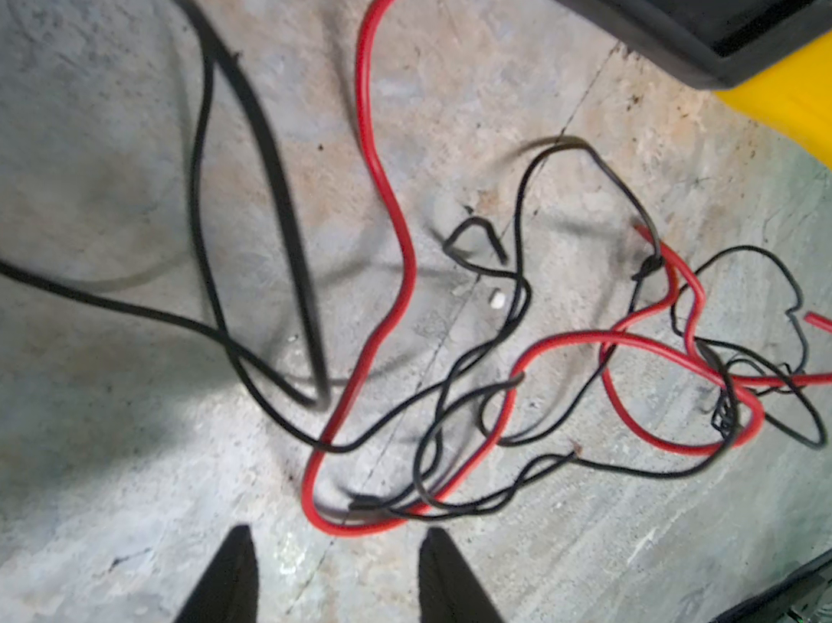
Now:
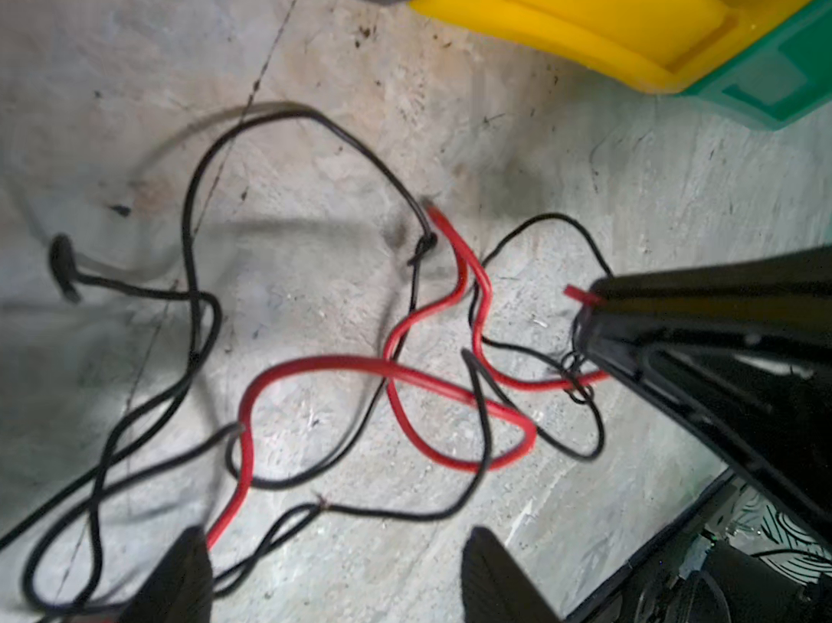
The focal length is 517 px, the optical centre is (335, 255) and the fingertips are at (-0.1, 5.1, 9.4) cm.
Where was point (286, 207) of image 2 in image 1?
[558, 226]
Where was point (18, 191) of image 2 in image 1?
[423, 186]
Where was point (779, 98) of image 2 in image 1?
out of view
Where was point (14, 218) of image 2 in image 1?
[417, 203]
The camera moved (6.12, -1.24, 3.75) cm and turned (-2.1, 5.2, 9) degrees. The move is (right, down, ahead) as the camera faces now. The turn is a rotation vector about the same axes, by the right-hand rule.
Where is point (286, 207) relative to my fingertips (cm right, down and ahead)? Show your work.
Match in image 1: (558, 226)
Lens distortion: small
Corrected for the turn = (558, 226) rotated by (2.1, -5.2, -9) degrees = (497, 178)
Shift in x = 497 − 286 = 211 px
Pixels from centre = 497 − 335 = 162 px
Depth = (focal length × move right − pixels from centre × move ahead) ÷ shift = (517 × 6.12 − 162 × 3.75) ÷ 211 = (3164.04 − 607.5) ÷ 211 = 2556.54 ÷ 211 = 12.1 cm
Right of the camera = (x − centre x) × depth ÷ focal length = (286 − 335) × 12.1 ÷ 517 = -1.1 cm
Down from the camera = (y − centre y) × depth ÷ focal length = (207 − 255) × 12.1 ÷ 517 = -1.1 cm
Offset = (right, down, depth) − fingertips = (-1.1, -1.1, 12.1) − (-0.1, 5.1, 9.4) = (-1.0, -6.2, 2.7) cm
Between the fingers? no
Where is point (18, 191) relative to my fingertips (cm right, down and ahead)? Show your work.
Match in image 1: (423, 186)
Lens distortion: small
Corrected for the turn = (423, 186) rotated by (2.1, -5.2, -9) degrees = (363, 158)
Shift in x = 363 − 18 = 345 px
Pixels from centre = 363 − 335 = 28 px
Depth = (focal length × move right − pixels from centre × move ahead) ÷ shift = (517 × 6.12 − 28 × 3.75) ÷ 345 = (3164.04 − 105) ÷ 345 = 3059.04 ÷ 345 = 8.9 cm
Right of the camera = (x − centre x) × depth ÷ focal length = (18 − 335) × 8.9 ÷ 517 = -5.5 cm
Down from the camera = (y − centre y) × depth ÷ focal length = (191 − 255) × 8.9 ÷ 517 = -1.1 cm
Offset = (right, down, depth) − fingertips = (-5.5, -1.1, 8.9) − (-0.1, 5.1, 9.4) = (-5.4, -6.2, -0.5) cm
Between the fingers? no
